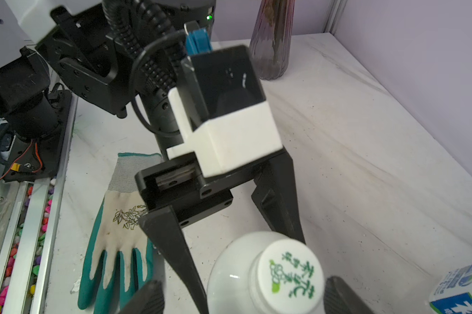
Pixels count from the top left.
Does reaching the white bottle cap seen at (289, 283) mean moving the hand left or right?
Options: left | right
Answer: right
